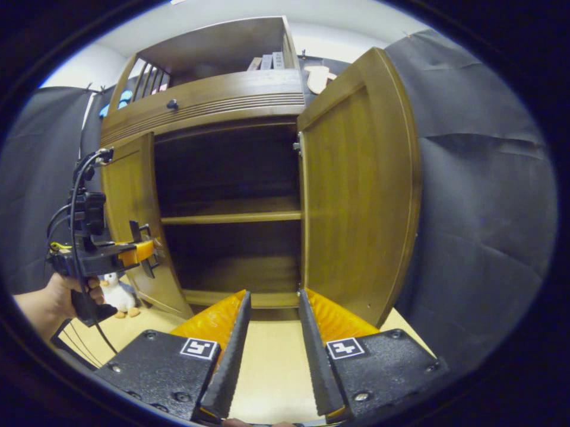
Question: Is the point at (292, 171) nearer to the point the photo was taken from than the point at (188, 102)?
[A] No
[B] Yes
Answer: [A] No

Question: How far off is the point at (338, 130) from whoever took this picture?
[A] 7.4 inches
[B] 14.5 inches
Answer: [A] 7.4 inches

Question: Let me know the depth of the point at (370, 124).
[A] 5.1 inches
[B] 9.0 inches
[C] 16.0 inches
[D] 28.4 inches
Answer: [A] 5.1 inches

